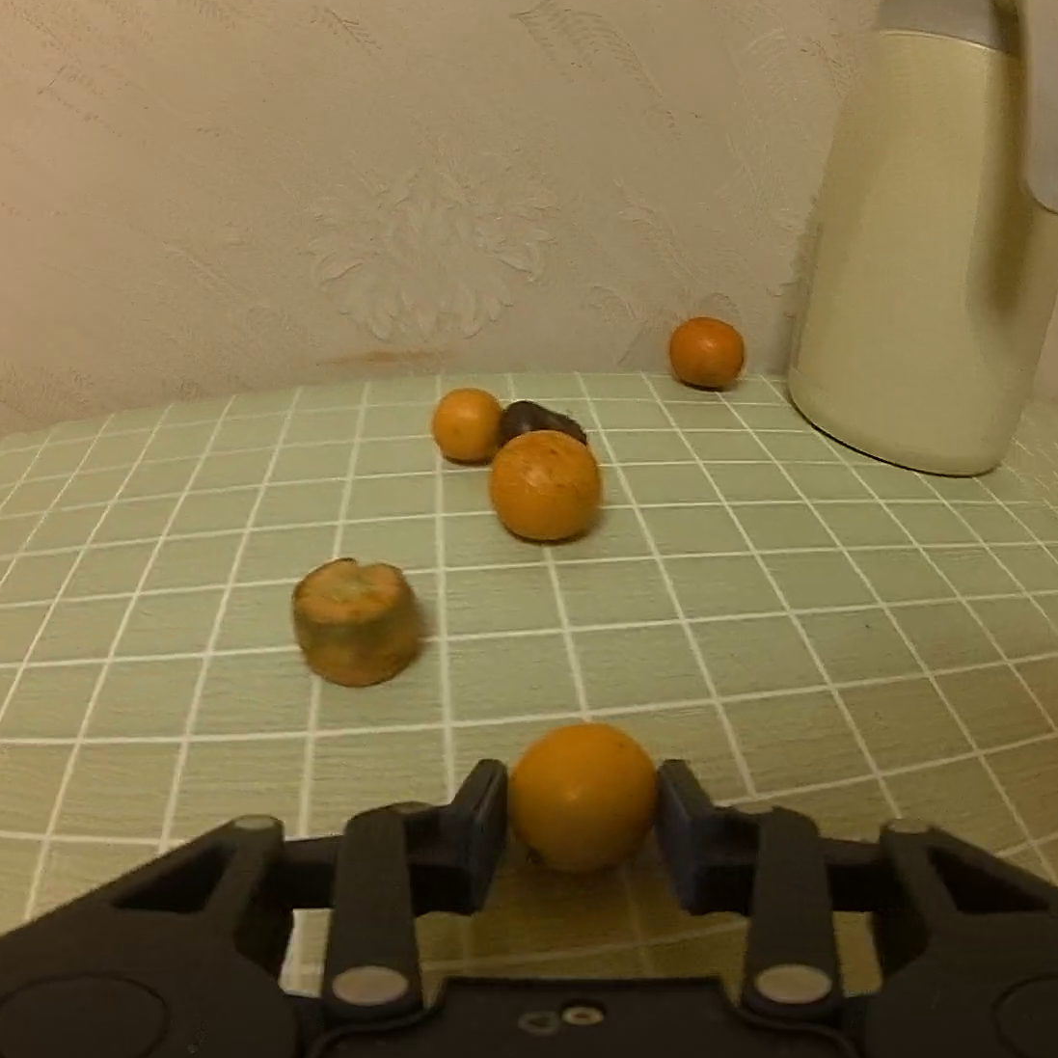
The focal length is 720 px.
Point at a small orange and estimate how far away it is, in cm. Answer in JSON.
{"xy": [583, 798], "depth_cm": 13.5}
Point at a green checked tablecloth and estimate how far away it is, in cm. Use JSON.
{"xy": [892, 632], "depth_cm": 23.2}
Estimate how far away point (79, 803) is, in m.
0.15
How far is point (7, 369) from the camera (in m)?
0.32
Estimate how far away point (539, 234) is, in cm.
35.5
